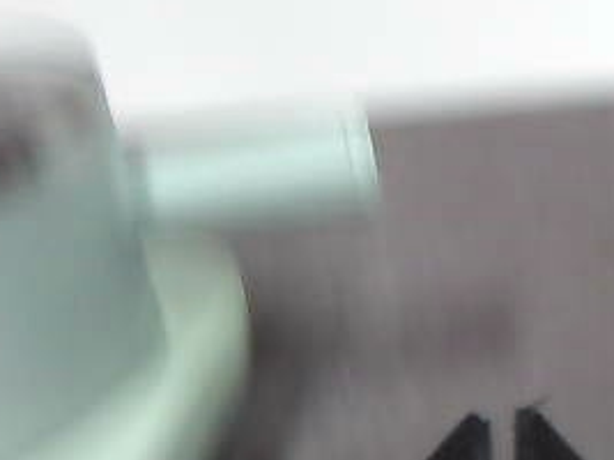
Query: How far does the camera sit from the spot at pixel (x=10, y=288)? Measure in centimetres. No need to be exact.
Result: Around 31 cm.
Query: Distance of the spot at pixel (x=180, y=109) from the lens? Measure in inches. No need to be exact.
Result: Around 31 in.
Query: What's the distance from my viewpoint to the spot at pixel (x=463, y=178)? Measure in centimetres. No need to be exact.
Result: Around 61 cm.
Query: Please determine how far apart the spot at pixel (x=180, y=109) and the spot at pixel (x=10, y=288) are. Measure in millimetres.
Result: Around 483 mm.
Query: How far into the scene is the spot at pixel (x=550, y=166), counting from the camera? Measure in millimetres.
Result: Around 600 mm.
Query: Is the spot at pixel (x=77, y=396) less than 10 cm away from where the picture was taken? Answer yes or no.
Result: No.
